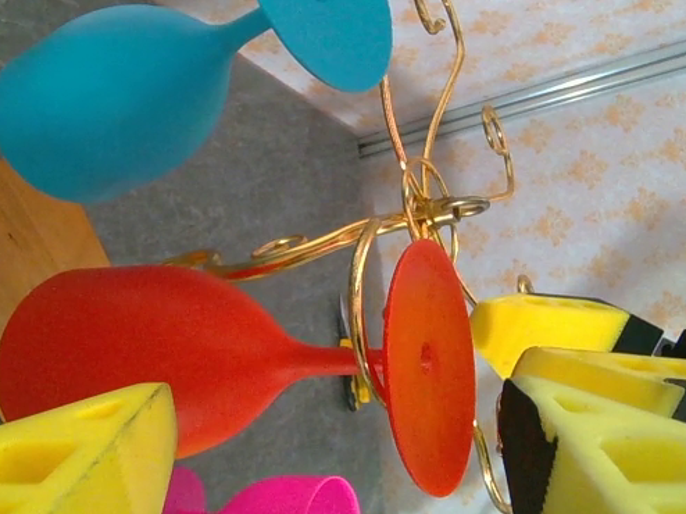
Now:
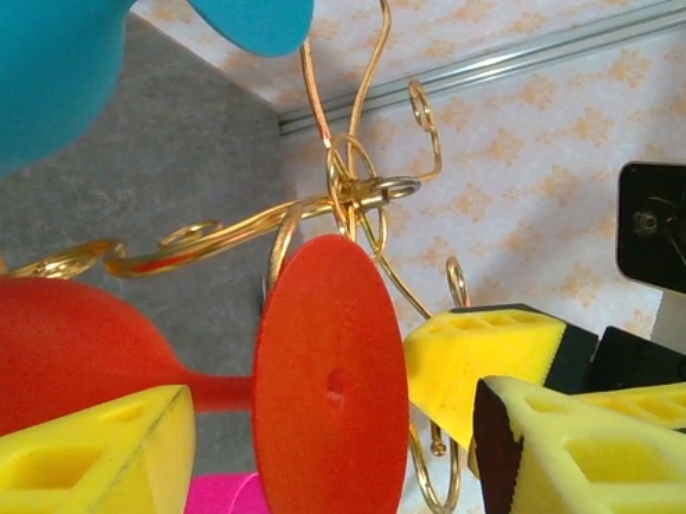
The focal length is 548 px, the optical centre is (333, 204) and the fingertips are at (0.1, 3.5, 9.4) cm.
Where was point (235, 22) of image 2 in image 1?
[324, 64]
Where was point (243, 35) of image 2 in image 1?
[330, 74]
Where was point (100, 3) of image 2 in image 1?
[212, 49]
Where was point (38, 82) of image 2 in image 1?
[160, 115]
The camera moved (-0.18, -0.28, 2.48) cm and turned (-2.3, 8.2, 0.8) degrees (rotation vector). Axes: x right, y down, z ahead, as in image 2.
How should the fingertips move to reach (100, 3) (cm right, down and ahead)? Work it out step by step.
Same point in image 1: (212, 49)
Lens distortion: small, but the point shifts too little to triangulate reliably
Depth by eye ~ 16.8 cm
Right of the camera = (x - centre x) * depth / focal length = (100 - 333) * 16.8 / 548 = -7.1 cm
Down from the camera = (y - centre y) * depth / focal length = (3 - 204) * 16.8 / 548 = -6.2 cm
From the fingertips = (right, down, depth) - fingertips = (-7.1, -6.2, 16.8) - (0.1, 3.5, 9.4) = (-7.2, -9.7, 7.4) cm
Would closing now pinch that exact spot? no
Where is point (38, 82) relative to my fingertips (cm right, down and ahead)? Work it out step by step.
Same point in image 1: (160, 115)
Lens distortion: small, but the point shifts too little to triangulate reliably
Depth by eye ~ 17.7 cm
Right of the camera = (x - centre x) * depth / focal length = (38 - 333) * 17.7 / 548 = -9.5 cm
Down from the camera = (y - centre y) * depth / focal length = (82 - 204) * 17.7 / 548 = -3.9 cm
From the fingertips = (right, down, depth) - fingertips = (-9.5, -3.9, 17.7) - (0.1, 3.5, 9.4) = (-9.6, -7.4, 8.3) cm
Would closing now pinch that exact spot? no
